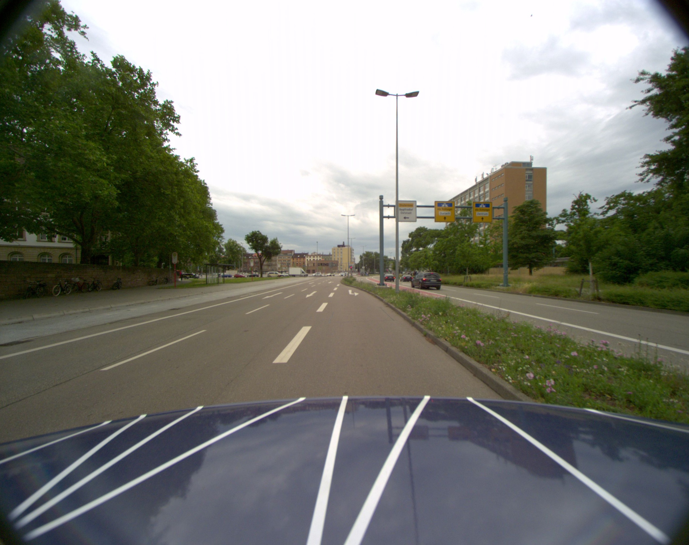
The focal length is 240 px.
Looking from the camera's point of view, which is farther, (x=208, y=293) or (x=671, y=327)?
(x=208, y=293)

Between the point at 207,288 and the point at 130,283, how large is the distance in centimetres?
872

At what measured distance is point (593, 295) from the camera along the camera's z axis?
12556mm

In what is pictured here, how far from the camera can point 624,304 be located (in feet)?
36.8

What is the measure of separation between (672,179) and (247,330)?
2533cm

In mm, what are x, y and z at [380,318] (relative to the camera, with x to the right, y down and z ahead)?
(1243, 1565, 8672)

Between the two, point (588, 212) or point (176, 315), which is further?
point (588, 212)

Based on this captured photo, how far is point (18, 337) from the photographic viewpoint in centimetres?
738

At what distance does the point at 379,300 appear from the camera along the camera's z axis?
44.2 ft

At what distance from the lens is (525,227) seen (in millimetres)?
33865

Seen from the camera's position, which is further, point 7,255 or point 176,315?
point 7,255

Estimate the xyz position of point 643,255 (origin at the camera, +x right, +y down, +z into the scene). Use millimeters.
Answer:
(23021, -1546, 18677)

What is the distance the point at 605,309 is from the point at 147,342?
17830 millimetres

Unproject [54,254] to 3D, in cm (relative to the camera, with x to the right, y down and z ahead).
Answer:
(-4741, -337, 3940)

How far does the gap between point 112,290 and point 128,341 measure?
2066 cm

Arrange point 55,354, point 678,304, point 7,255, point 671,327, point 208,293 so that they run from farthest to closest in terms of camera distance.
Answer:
point 7,255 > point 208,293 > point 678,304 > point 671,327 > point 55,354

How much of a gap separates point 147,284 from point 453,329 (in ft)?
116

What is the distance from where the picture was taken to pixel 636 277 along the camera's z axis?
18.6 metres

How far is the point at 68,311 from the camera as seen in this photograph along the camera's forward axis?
10.9 metres

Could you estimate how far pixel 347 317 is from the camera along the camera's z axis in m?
9.19

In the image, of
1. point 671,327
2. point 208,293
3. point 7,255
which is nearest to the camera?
point 671,327

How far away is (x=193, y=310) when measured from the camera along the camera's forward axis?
12.4m

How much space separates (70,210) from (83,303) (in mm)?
10801
